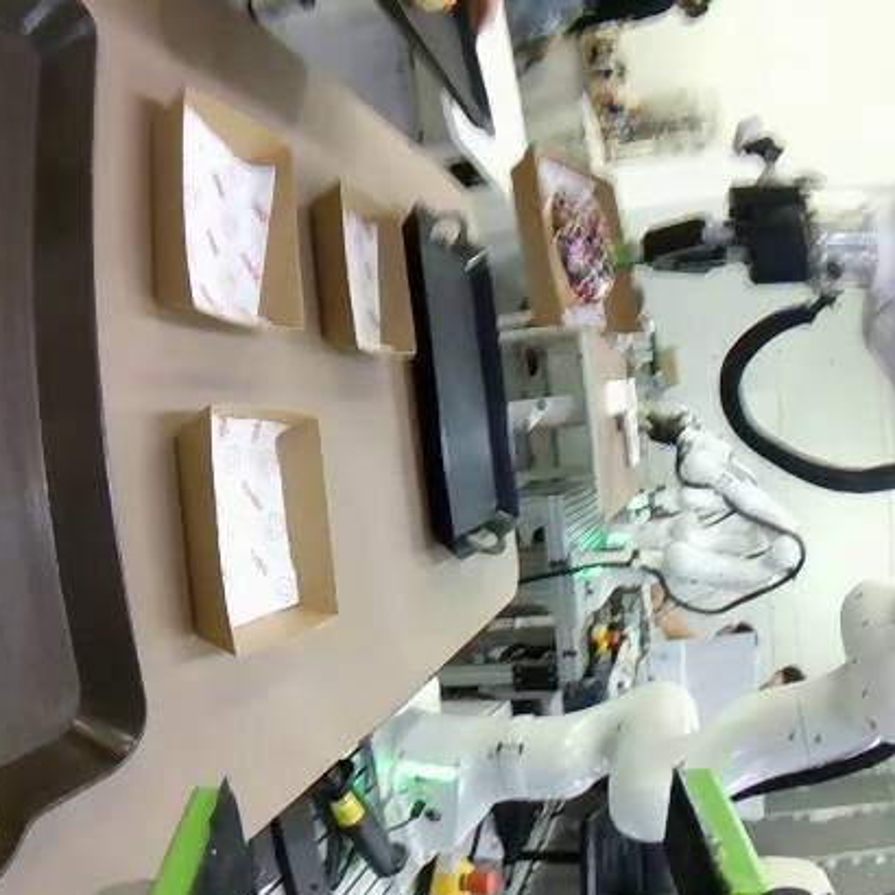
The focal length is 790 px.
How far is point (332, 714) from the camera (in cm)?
58.6
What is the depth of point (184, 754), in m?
0.412
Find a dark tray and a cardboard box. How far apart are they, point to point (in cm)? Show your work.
Dark tray: at (461, 361), depth ≈ 94.2 cm
Cardboard box: at (343, 304), depth ≈ 61.0 cm
Difference across the image ≈ 9.2 cm
Depth difference = 94.2 − 61.0 = 33.2 cm
Straight-line distance = √(difference across the image² + depth difference²) = √(9.2² + 33.2²) = 34.5 cm
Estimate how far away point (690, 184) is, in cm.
415.2
